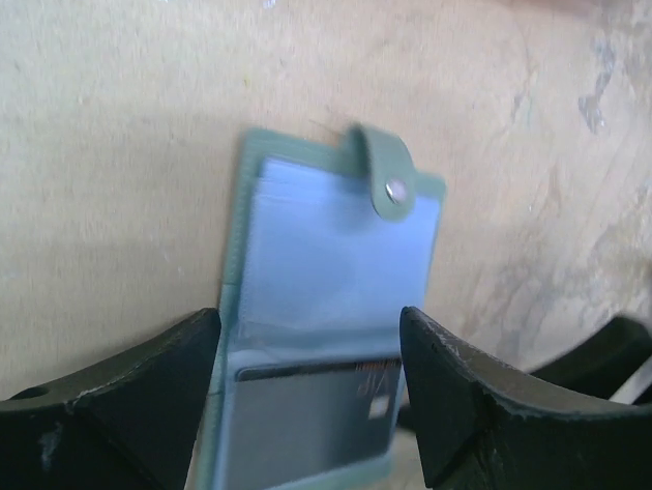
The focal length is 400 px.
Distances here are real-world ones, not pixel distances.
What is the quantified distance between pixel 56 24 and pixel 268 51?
0.213 ft

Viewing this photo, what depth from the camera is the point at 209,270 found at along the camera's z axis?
0.487ft

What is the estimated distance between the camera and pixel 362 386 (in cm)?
19.1

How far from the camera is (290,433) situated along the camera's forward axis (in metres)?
0.173

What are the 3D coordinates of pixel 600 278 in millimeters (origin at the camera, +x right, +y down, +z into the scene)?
(218, 26, 313)

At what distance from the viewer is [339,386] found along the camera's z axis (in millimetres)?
184

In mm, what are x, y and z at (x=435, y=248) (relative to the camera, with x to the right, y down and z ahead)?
(57, 2, 209)

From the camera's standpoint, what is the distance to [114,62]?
0.123 meters

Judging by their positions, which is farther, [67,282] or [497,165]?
[497,165]

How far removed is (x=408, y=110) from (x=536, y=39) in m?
0.106

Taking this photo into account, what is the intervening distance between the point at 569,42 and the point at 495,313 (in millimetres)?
171

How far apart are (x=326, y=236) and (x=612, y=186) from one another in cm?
25.4

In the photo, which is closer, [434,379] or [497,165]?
[434,379]

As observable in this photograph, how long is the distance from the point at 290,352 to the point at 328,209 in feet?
0.203

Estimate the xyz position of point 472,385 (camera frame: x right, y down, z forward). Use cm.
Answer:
(2.8, 2.7, 7.7)

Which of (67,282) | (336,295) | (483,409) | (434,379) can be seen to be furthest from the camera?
(336,295)

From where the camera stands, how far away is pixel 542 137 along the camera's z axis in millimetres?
243

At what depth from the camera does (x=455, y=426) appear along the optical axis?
0.085m

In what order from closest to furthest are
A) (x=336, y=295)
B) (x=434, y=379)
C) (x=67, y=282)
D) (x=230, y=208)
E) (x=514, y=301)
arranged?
(x=434, y=379), (x=67, y=282), (x=230, y=208), (x=336, y=295), (x=514, y=301)

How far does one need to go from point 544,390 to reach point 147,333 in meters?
0.123

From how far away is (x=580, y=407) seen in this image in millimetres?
58

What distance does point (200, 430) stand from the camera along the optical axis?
156 mm

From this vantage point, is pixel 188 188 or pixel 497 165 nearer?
pixel 188 188
